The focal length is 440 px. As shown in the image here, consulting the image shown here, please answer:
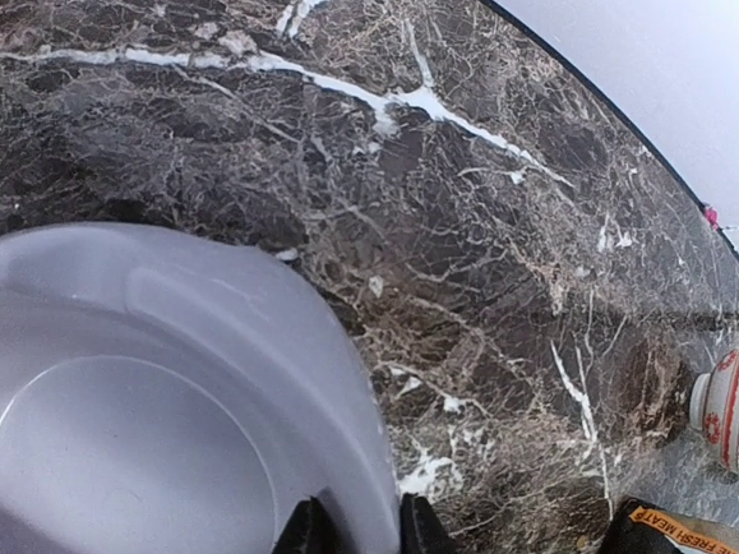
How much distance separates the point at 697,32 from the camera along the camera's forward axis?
193 mm

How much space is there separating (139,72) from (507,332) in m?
0.19

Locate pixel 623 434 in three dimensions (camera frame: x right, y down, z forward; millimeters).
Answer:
(167, 102, 241)

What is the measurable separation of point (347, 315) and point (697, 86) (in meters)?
0.30

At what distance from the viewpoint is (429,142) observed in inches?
7.11

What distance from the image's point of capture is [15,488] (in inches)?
3.69

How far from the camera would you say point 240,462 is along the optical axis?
112mm

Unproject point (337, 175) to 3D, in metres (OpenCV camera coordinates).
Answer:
(-0.012, -0.038, 0.160)

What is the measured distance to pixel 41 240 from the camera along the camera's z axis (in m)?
0.06

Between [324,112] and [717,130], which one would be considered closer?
[324,112]

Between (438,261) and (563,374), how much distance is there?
10.0 centimetres

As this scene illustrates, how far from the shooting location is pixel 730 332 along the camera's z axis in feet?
1.16

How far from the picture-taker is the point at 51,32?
112mm

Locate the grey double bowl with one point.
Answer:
(211, 263)

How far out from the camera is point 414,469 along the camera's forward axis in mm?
168

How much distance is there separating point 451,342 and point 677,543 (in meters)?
0.21

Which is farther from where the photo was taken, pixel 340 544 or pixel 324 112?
pixel 324 112

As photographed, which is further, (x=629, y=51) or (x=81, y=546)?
(x=629, y=51)
